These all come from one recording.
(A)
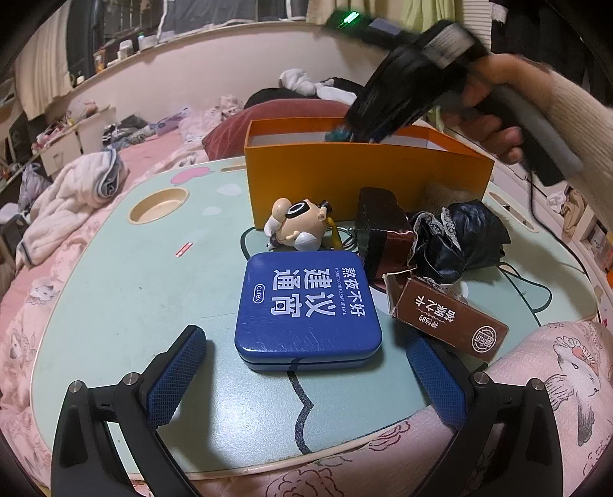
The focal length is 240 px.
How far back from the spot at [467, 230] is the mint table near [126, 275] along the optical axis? 21 mm
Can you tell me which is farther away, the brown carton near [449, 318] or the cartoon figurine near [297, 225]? the cartoon figurine
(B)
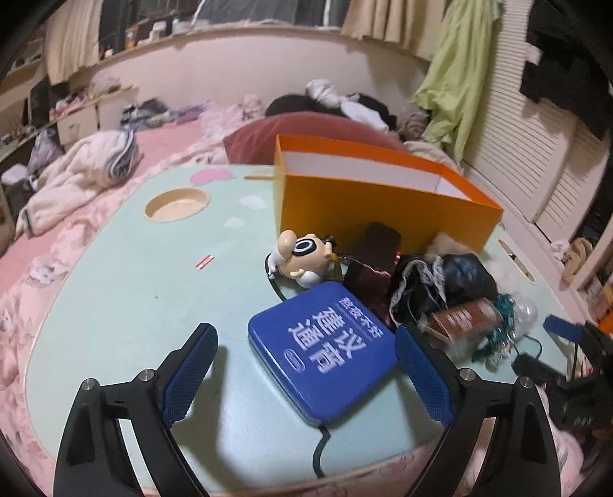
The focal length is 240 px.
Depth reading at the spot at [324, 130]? 345 mm
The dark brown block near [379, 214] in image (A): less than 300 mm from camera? yep
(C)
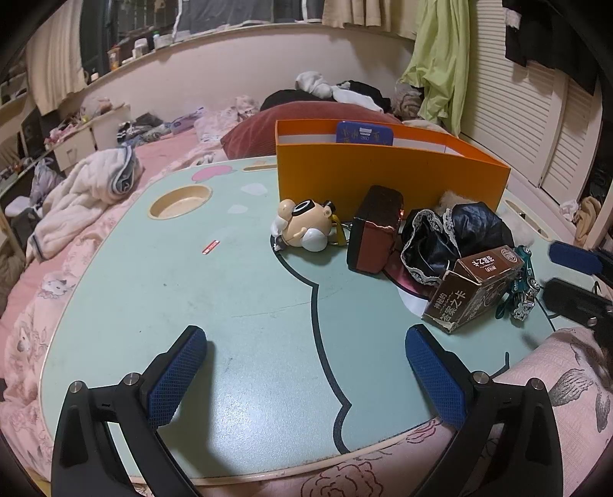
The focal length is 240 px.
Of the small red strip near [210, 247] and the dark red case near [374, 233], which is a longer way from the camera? the small red strip
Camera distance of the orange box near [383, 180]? 161 mm
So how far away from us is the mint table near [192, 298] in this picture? 134 mm
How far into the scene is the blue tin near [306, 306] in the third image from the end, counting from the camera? 105 mm
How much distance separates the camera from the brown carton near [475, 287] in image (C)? 90 mm
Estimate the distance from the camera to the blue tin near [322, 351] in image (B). 105 mm
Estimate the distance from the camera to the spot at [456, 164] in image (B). 800 mm
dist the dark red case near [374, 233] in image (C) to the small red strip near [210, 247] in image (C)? 120 mm
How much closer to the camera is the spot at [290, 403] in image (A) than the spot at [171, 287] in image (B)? 56 mm
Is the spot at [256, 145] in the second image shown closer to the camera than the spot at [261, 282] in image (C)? nope
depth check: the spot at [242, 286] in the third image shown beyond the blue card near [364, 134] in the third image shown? nope
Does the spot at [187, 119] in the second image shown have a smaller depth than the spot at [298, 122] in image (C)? nope
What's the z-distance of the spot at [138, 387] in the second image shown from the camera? 56 mm
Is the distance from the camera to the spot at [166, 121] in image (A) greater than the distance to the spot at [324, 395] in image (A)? yep
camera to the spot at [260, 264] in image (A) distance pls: 124 mm
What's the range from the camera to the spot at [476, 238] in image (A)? 123 mm
